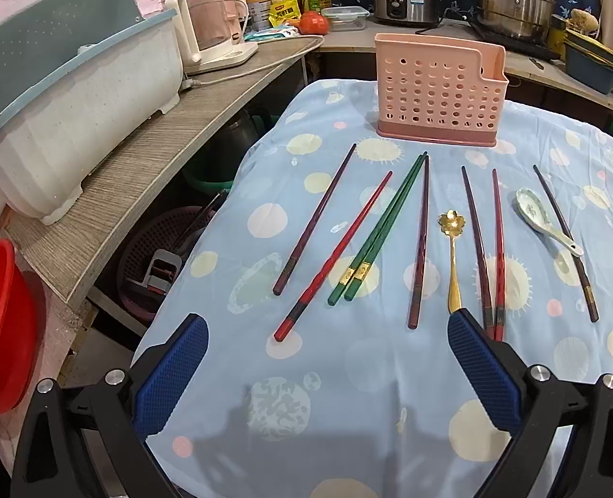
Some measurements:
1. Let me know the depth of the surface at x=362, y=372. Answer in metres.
I'd say 0.209 metres.
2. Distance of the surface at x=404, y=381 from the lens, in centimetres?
Looks like 19.9 centimetres.
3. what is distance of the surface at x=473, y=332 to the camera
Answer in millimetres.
It's 88 millimetres away.
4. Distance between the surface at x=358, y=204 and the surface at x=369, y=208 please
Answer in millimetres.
My estimate is 14 millimetres.
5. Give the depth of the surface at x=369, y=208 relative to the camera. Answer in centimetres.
Roughly 31.0 centimetres from the viewpoint.
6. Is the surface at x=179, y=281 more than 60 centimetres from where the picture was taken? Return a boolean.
False
